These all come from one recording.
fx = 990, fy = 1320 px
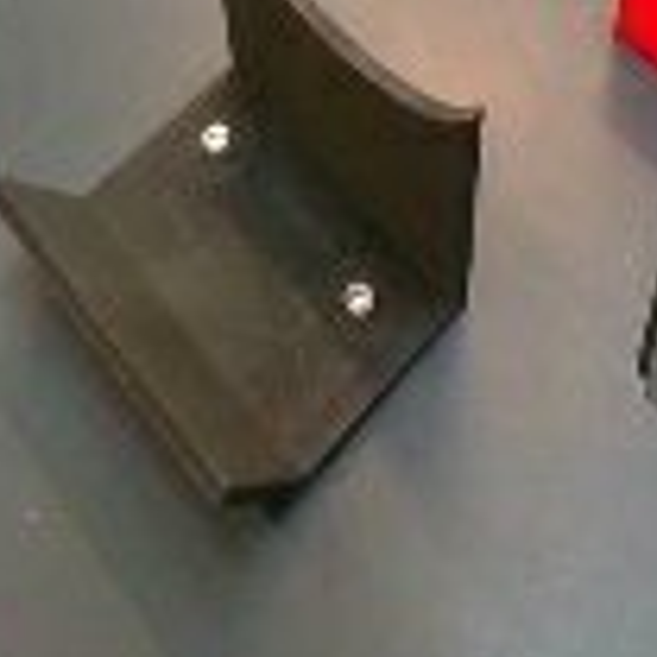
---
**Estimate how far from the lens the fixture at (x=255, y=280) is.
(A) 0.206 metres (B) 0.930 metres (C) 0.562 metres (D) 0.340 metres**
(D)

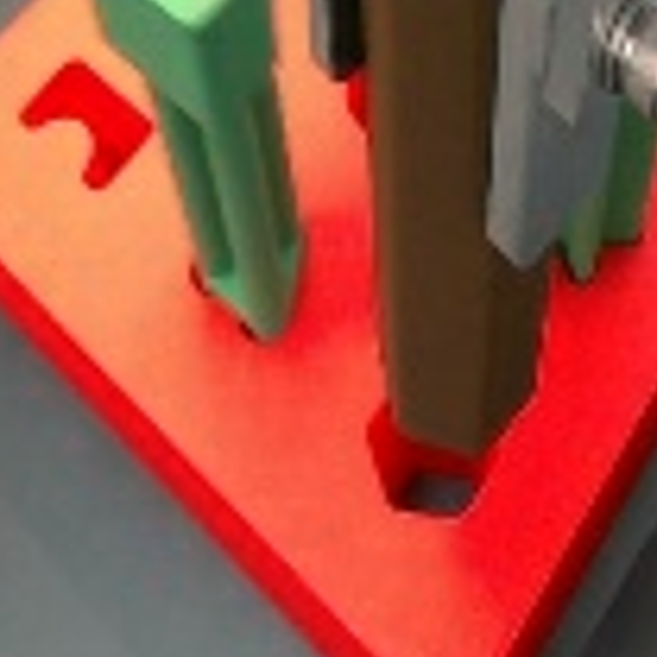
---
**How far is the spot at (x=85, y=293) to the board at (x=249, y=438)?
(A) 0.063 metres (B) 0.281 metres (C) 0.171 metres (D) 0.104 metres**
(A)

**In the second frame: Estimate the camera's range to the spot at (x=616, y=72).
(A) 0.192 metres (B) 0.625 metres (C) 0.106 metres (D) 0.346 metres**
(C)

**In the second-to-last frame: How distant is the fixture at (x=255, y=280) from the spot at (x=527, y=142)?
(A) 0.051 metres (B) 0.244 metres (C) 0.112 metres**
(C)

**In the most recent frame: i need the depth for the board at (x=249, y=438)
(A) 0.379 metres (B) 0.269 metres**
(B)

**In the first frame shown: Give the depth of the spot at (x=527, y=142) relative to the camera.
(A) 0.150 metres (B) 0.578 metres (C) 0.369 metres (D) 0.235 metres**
(C)

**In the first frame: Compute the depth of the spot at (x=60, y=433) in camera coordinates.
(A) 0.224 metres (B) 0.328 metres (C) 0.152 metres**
(B)

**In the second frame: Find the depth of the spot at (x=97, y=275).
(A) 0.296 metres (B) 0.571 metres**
(A)

